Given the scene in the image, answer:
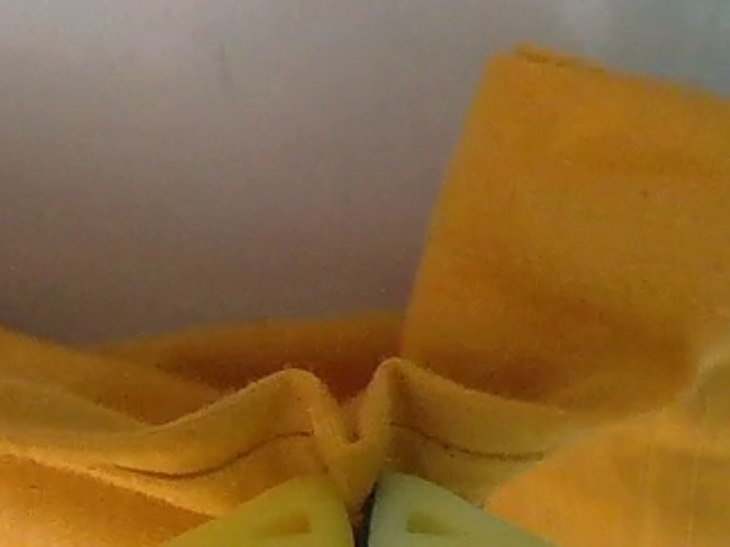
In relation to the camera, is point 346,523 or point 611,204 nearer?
point 346,523

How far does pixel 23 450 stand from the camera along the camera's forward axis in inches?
4.82

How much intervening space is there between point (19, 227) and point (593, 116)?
0.285ft

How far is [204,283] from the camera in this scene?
0.140m

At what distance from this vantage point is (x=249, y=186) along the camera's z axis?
13.3 cm

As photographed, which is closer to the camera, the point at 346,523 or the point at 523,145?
the point at 346,523

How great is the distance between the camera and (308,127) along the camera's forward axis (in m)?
0.129

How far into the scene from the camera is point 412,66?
125 millimetres

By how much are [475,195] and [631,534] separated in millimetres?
70

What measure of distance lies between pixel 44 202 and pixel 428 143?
0.193ft

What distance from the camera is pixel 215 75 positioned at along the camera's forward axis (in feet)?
0.410

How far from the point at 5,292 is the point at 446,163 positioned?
72 mm

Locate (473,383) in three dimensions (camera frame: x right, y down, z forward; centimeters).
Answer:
(1.5, 1.5, 12.3)

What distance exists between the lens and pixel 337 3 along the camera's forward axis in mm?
121

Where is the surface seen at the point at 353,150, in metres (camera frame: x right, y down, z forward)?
(-0.002, -0.018, 0.130)

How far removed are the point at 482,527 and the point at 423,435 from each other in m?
0.025

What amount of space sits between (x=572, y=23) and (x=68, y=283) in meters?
0.086

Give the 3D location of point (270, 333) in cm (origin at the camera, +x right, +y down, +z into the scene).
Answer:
(-1.5, 0.9, 14.2)

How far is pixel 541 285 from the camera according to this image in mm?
119

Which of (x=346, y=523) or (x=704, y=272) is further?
(x=704, y=272)

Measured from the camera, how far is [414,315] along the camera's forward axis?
0.126 meters
